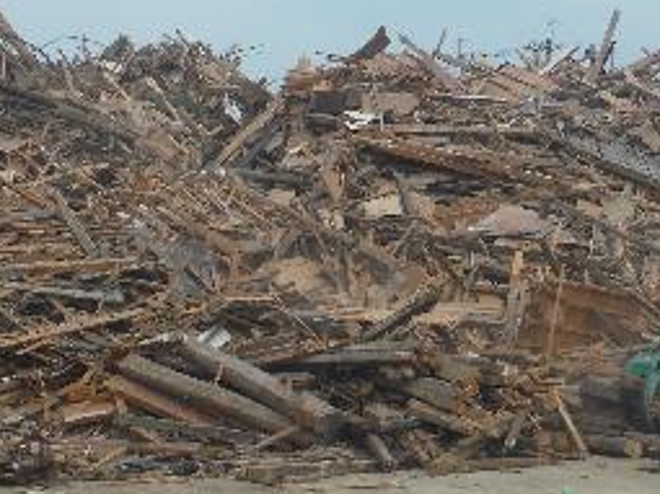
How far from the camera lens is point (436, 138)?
2488 centimetres

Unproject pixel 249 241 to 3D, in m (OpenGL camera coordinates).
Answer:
(-0.91, 0.06, -20.34)

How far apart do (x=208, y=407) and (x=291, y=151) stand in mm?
8689

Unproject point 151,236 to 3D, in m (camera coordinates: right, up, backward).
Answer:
(-1.93, 0.11, -19.33)

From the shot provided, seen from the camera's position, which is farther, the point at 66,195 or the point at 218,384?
the point at 66,195

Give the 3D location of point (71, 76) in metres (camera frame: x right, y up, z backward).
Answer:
(-3.84, 2.53, -26.51)

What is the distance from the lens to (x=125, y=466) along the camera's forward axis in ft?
53.1

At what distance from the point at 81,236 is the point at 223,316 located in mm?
2177

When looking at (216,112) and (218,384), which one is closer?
(218,384)

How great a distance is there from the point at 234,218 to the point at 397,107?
5.42 metres

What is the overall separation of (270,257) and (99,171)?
3033mm

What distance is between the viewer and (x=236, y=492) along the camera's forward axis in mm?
15610

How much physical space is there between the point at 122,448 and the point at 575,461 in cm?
436

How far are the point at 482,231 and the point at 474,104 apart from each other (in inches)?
204

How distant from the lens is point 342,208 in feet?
72.9

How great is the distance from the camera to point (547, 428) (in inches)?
692

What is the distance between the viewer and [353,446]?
17.0 m

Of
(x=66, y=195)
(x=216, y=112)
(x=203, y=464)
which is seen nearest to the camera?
(x=203, y=464)

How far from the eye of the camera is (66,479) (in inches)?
625

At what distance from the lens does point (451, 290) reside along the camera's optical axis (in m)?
19.9

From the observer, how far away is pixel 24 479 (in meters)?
15.8

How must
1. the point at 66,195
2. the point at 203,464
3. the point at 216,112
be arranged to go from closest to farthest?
the point at 203,464 < the point at 66,195 < the point at 216,112
